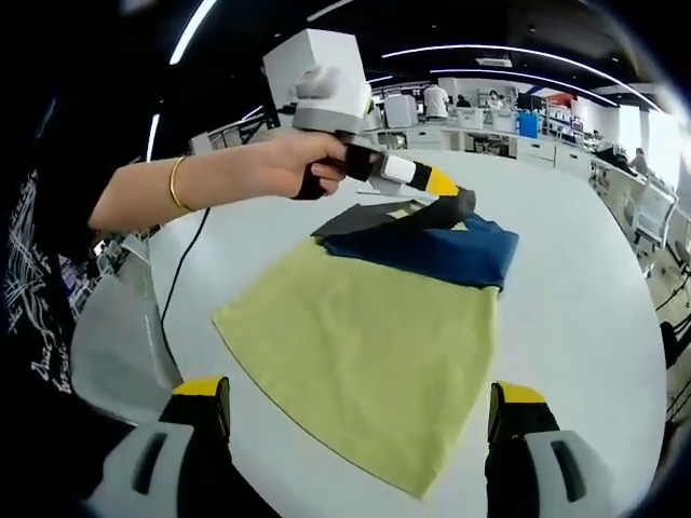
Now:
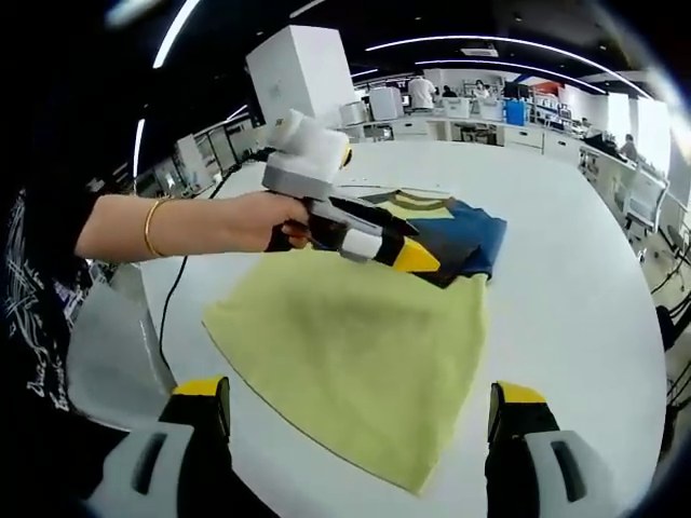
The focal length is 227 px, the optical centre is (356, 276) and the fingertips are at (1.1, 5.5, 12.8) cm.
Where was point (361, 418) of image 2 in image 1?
[368, 421]
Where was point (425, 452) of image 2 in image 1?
[430, 458]
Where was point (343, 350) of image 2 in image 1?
[353, 350]
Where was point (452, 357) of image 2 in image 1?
[461, 365]
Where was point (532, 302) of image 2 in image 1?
[541, 315]
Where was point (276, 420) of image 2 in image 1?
[283, 420]
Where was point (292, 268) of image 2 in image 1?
[304, 268]
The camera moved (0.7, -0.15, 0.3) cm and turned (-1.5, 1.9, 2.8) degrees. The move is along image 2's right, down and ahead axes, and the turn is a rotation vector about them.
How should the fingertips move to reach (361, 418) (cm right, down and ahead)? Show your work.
Same point in image 1: (368, 421)
Lens distortion: too large to triangulate
Depth by eye ≈ 16.4 cm
Right of the camera ≈ 0.4 cm
Down from the camera ≈ 11.9 cm
From the fingertips = (right, down, depth) − fingertips = (0.4, 11.9, 16.4) − (1.1, 5.5, 12.8) = (-0.7, 6.4, 3.6) cm
Is that point where the fingertips would close? no
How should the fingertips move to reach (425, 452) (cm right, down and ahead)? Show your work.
Same point in image 1: (430, 458)
Lens distortion: too large to triangulate
Depth by eye ≈ 13.0 cm
Right of the camera ≈ 5.3 cm
Down from the camera ≈ 13.6 cm
From the fingertips = (right, down, depth) − fingertips = (5.3, 13.6, 13.0) − (1.1, 5.5, 12.8) = (4.2, 8.1, 0.2) cm
Is that point where the fingertips would close? no
